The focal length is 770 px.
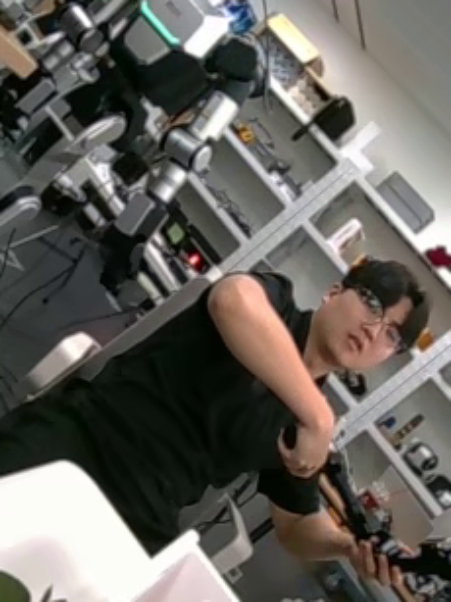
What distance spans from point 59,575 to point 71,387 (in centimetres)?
75.0

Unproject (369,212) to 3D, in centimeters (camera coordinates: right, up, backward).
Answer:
(103.3, 63.1, -555.1)

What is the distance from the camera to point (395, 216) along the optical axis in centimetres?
541.5

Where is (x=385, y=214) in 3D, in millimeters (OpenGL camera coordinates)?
(1122, 604, -5435)

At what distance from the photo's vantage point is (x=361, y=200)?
5.57 metres

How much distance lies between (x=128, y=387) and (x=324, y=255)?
13.564 ft

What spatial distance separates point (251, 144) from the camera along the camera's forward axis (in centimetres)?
575.3

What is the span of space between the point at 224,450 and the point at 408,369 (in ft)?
12.78

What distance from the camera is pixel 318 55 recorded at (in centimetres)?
572.3

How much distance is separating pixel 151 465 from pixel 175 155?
92.4 centimetres

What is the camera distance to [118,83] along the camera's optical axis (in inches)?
82.97

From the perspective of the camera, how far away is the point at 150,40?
204.7cm

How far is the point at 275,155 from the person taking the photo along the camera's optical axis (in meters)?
5.72

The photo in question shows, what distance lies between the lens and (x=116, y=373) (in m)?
1.56

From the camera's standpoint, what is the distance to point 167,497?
1.46m

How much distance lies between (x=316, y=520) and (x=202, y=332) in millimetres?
456

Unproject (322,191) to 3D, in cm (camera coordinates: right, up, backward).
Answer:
(68.7, 77.6, -549.6)
